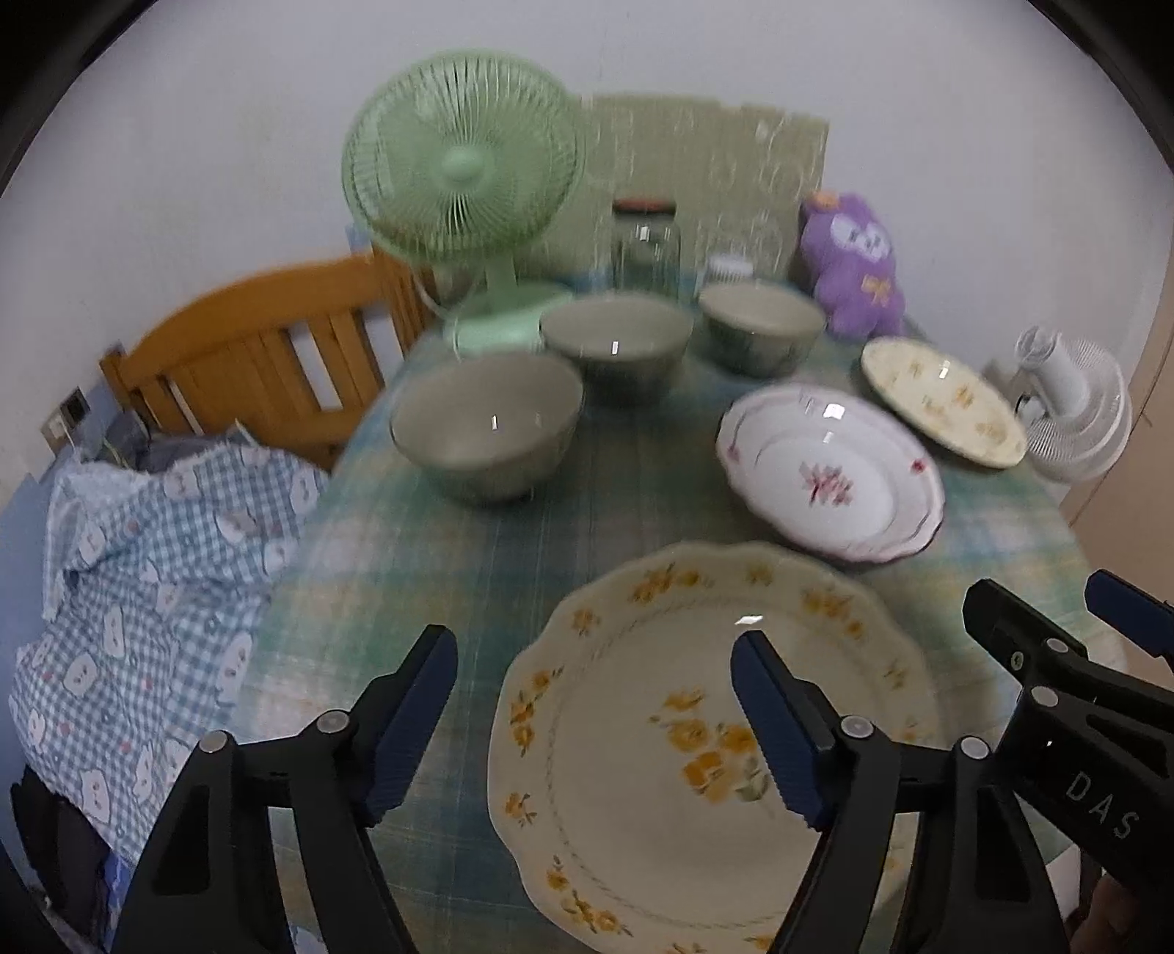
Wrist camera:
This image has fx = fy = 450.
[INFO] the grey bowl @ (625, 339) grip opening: 10.2 centimeters.
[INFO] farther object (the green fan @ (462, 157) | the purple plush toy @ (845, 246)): The purple plush toy.
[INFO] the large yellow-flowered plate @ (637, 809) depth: 17.0 centimeters.
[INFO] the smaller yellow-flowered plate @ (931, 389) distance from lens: 38.5 centimeters.
